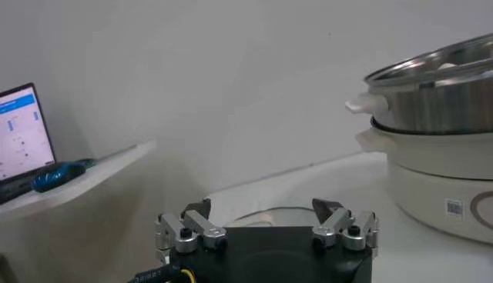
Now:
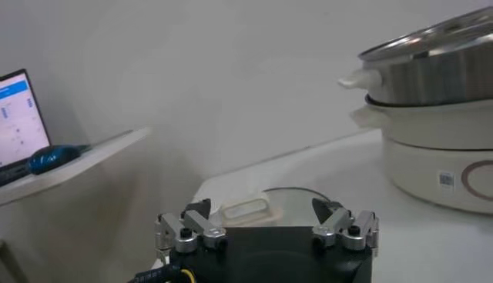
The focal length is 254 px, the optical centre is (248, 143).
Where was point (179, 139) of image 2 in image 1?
[182, 154]
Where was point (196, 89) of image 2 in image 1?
[200, 104]
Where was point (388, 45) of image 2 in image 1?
[394, 68]
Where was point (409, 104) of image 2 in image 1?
[415, 131]
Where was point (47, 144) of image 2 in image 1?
[51, 157]
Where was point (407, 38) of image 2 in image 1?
[412, 61]
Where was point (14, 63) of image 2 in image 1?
[22, 76]
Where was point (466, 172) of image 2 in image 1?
[475, 202]
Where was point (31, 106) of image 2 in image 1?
[37, 119]
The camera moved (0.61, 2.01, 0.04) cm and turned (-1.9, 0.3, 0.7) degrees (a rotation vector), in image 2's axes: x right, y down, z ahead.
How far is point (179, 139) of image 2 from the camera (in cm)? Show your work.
Same point in image 1: (182, 154)
Lens distortion: small
With the camera's turn undone = (182, 154) rotated by (1.9, -0.3, -0.7) degrees = (181, 146)
Parallax in y = 146 - 139 = 7 px, too small to triangulate
Depth: about 75.5 cm
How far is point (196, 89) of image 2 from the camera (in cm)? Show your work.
Same point in image 1: (200, 104)
Lens distortion: small
With the camera's turn undone = (200, 104) rotated by (1.9, -0.3, -0.7) degrees = (198, 96)
Parallax in y = 96 - 89 = 7 px, too small to triangulate
Depth: about 70.9 cm
